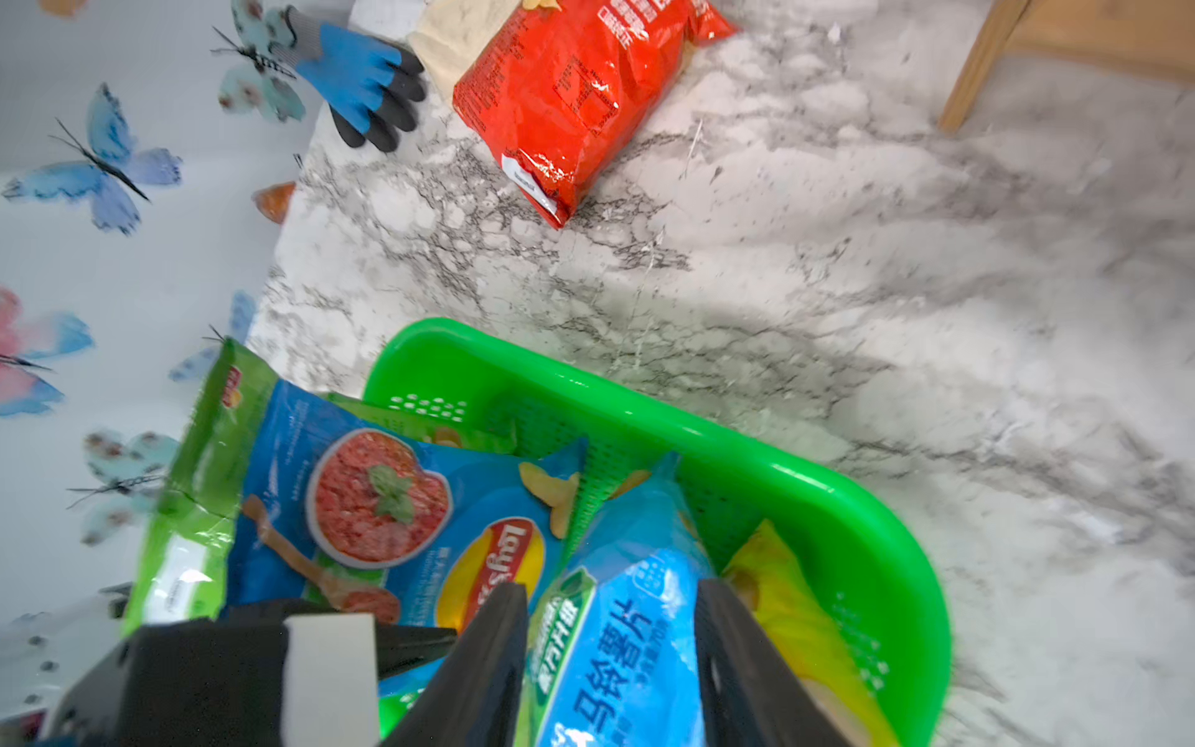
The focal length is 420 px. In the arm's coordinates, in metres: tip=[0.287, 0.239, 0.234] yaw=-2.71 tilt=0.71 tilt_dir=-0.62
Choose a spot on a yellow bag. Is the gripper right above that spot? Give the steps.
Yellow bag: pixel (765, 577)
Spot straight below the gripper: (657, 557)
Error right in the image ≈ 0.027 m
Error up in the image ≈ -0.038 m
Image right, in the arm's axes = (cos(yaw), sin(yaw)) = (cos(-2.71), sin(-2.71)) = (-0.908, -0.418)
Image up, in the arm's axes = (-sin(yaw), cos(yaw)) = (0.418, -0.908)
Move = error right × image right + error up × image up = 0.027 × (-0.908, -0.418) + (-0.038) × (0.418, -0.908) = (-0.040, 0.023) m
Target = tip + move = (0.287, 0.239) + (-0.040, 0.023) = (0.247, 0.262) m
Length of the move = √((-0.040)² + 0.023²) = 0.046 m
Lined up (within 0.02 m)? 0.046 ≥ 0.02, so no
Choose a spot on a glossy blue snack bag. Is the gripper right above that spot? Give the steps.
Glossy blue snack bag: pixel (612, 688)
Spot straight below the gripper: (657, 557)
Error right in the image ≈ -0.013 m
Error up in the image ≈ -0.036 m
Image right, in the arm's axes = (cos(yaw), sin(yaw)) = (cos(-2.71), sin(-2.71)) = (-0.908, -0.418)
Image up, in the arm's axes = (-sin(yaw), cos(yaw)) = (0.418, -0.908)
Move = error right × image right + error up × image up = -0.013 × (-0.908, -0.418) + (-0.036) × (0.418, -0.908) = (-0.003, 0.038) m
Target = tip + move = (0.287, 0.239) + (-0.003, 0.038) = (0.284, 0.277) m
Length of the move = √((-0.003)² + 0.038²) = 0.038 m
Lined up (within 0.02 m)? 0.038 ≥ 0.02, so no
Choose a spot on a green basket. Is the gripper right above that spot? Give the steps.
Green basket: pixel (454, 375)
Spot straight below the gripper: (657, 557)
Error right in the image ≈ -0.207 m
Error up in the image ≈ 0.082 m
Image right, in the arm's axes = (cos(yaw), sin(yaw)) = (cos(-2.71), sin(-2.71)) = (-0.908, -0.418)
Image up, in the arm's axes = (-sin(yaw), cos(yaw)) = (0.418, -0.908)
Move = error right × image right + error up × image up = -0.207 × (-0.908, -0.418) + 0.082 × (0.418, -0.908) = (0.222, 0.012) m
Target = tip + move = (0.287, 0.239) + (0.222, 0.012) = (0.509, 0.251) m
Length of the move = √(0.222² + 0.012²) = 0.222 m
Lined up (within 0.02 m)? 0.222 ≥ 0.02, so no
